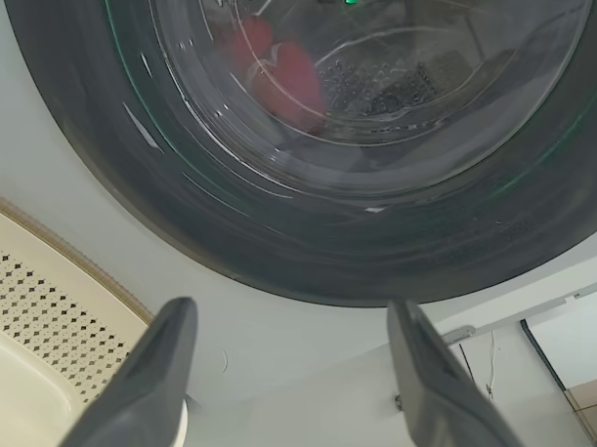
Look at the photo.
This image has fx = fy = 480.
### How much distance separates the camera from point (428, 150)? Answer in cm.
39.1

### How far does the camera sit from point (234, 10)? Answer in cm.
40.6

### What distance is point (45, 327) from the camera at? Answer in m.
0.456

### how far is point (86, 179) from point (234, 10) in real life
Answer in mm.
194

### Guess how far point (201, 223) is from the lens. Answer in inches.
15.7

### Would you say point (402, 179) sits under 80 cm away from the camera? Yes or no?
yes

